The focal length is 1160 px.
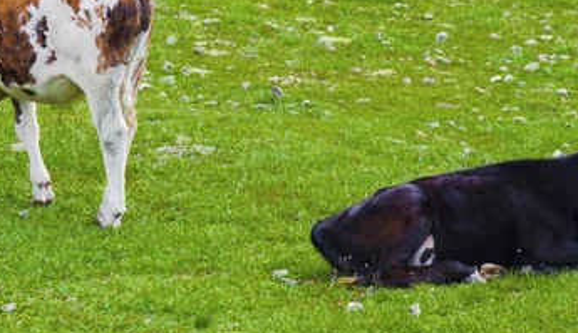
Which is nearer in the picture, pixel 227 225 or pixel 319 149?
pixel 227 225

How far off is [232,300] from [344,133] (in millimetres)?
6846

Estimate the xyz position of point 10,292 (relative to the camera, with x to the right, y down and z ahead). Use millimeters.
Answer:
(-2678, 1209, 11162)

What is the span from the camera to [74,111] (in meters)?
17.9

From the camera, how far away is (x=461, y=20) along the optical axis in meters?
23.7

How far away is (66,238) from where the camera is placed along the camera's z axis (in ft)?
41.8

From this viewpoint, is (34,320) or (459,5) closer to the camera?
(34,320)

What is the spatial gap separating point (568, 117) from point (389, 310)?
365 inches

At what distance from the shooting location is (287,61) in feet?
68.7

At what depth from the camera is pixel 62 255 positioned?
479 inches

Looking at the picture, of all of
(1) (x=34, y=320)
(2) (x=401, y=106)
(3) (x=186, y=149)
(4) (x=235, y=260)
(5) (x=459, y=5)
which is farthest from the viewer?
(5) (x=459, y=5)

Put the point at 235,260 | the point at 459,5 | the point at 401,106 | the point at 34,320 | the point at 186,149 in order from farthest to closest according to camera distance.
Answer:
the point at 459,5 → the point at 401,106 → the point at 186,149 → the point at 235,260 → the point at 34,320

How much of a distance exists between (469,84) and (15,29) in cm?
971

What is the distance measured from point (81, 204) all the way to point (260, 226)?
2282mm

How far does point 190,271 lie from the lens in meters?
11.9

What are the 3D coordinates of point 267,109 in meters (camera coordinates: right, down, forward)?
(-0.35, -0.90, 18.29)

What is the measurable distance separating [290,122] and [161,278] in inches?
257

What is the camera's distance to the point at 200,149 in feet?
52.8

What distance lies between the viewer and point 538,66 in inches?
839

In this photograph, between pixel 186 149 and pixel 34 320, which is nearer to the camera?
pixel 34 320

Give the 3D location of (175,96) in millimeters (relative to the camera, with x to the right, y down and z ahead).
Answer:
(-1851, -1143, 18735)

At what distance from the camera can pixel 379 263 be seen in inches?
450

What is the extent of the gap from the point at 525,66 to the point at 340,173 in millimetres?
7463
